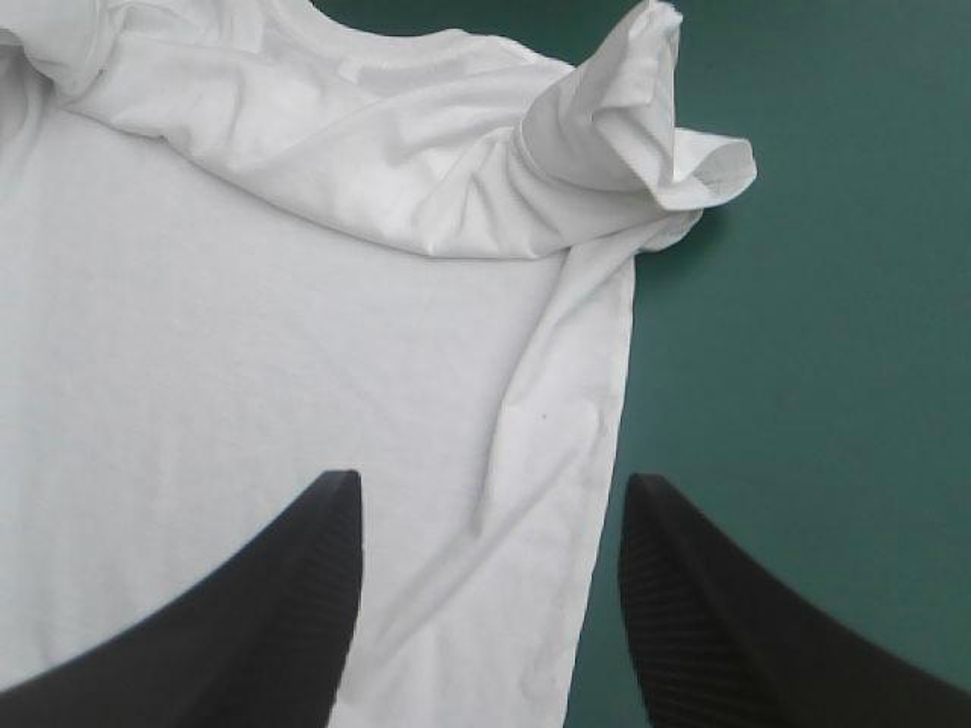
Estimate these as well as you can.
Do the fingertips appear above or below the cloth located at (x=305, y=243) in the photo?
below
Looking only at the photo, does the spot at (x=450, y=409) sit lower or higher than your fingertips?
higher
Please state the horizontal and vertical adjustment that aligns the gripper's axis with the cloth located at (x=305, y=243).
left 11.1 cm, down 4.0 cm
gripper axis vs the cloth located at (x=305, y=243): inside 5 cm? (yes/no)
no
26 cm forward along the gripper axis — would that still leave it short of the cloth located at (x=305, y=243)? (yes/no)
yes
